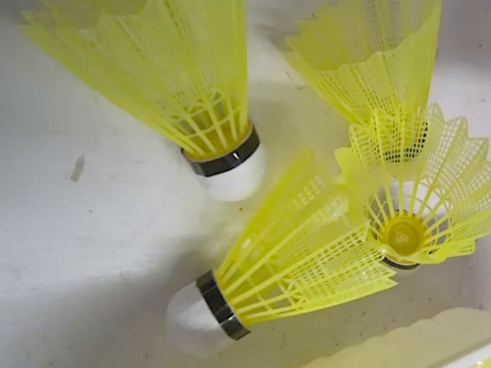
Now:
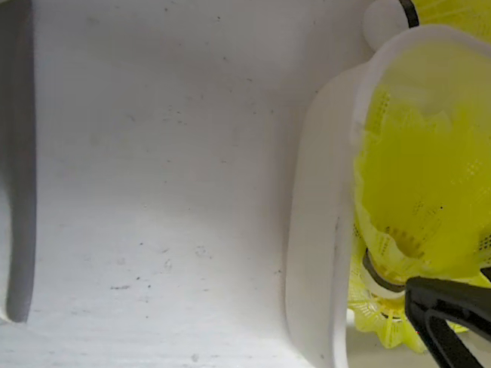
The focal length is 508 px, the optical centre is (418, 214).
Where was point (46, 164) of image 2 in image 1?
out of view
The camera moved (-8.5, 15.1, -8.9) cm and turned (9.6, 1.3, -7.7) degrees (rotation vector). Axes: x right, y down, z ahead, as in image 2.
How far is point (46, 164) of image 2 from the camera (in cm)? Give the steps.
Match in image 1: out of view, so can't triangulate
Depth by eye ≈ 17.5 cm
